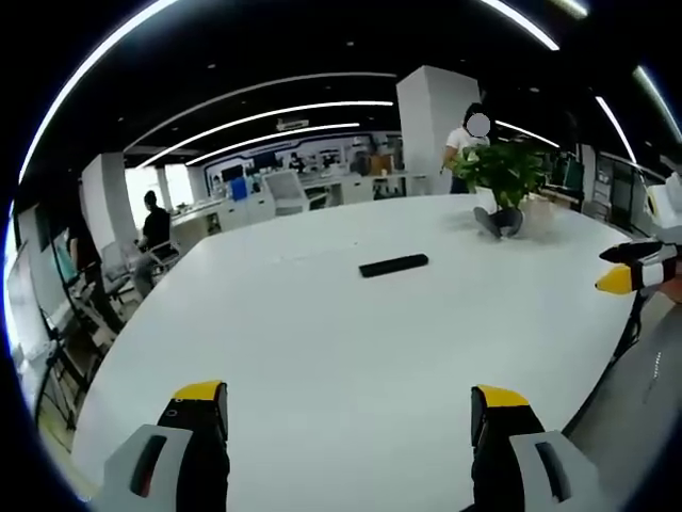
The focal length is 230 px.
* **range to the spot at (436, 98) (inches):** 87
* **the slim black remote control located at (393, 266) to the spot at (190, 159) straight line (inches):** 254
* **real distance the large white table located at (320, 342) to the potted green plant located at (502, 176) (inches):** 27
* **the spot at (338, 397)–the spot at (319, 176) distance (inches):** 131
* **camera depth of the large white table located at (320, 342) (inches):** 12
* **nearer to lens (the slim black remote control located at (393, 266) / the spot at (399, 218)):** slim black remote control located at (393, 266)
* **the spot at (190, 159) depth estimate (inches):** 164
